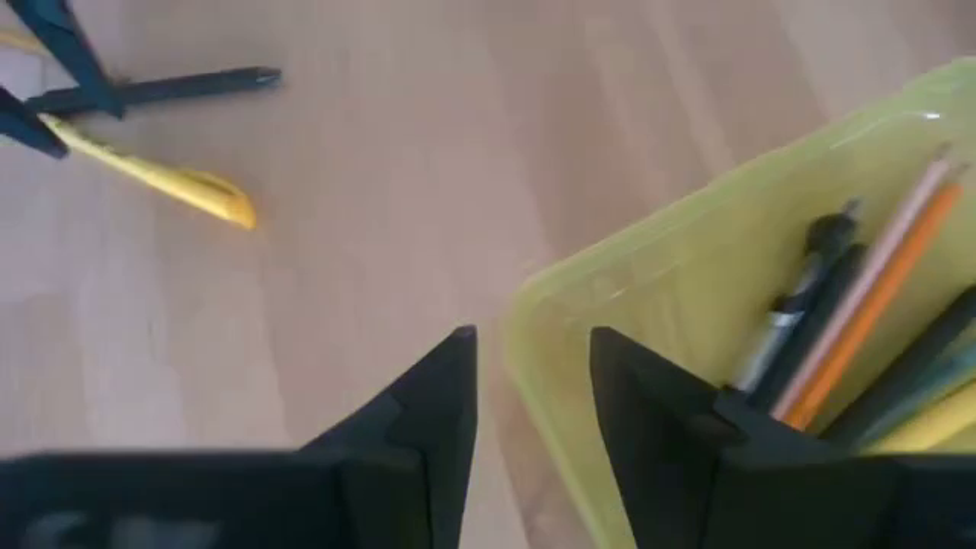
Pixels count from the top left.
Q: Which side of the black pen at column 801, row 305 do I put my fingers on to slide it closer to the gripper, left or right, in the camera view?
A: right
Q: Should someone behind the camera, looking the same way, grab the orange pencil at column 870, row 311 with their left or right hand to avoid reaching across their body?
A: right
